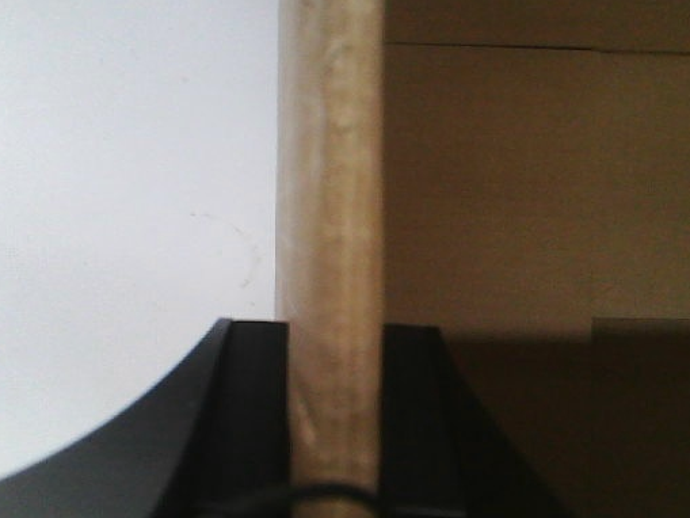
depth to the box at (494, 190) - 13.5 inches
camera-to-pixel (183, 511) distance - 2.8 inches
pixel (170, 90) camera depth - 15.5 inches
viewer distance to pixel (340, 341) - 3.2 inches
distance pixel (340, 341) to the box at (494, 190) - 10.9 inches
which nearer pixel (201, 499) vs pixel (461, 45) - Pixel (201, 499)
